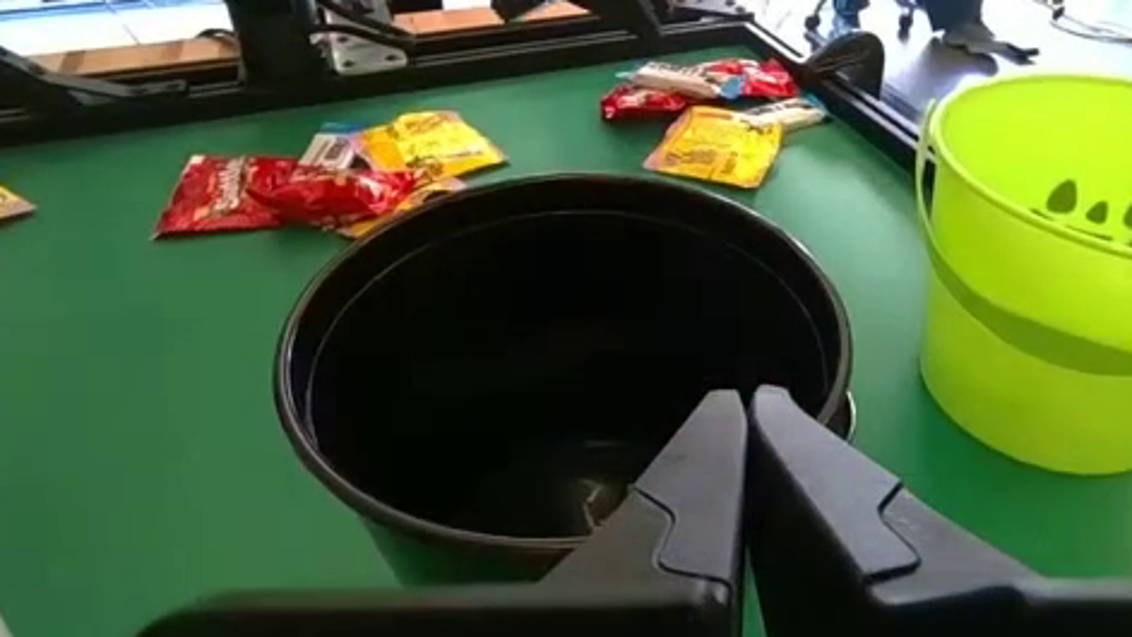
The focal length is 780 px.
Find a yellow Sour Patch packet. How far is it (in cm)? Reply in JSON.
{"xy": [719, 147], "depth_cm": 50.9}
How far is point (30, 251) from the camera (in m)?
0.414
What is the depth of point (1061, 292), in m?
0.252
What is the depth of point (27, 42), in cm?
66.2
